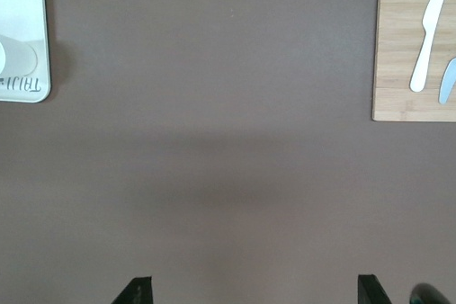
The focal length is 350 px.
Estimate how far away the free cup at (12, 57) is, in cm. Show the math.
True size: about 5.9 cm
Edges: (12, 39), (12, 76)
Apparent size = 76 - 39 = 37 px
Depth = focal length * true size / apparent size = 350 * 5.9 / 37 = 55.8 cm
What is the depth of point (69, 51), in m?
0.599
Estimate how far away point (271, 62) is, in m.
0.585
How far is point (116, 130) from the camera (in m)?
0.623
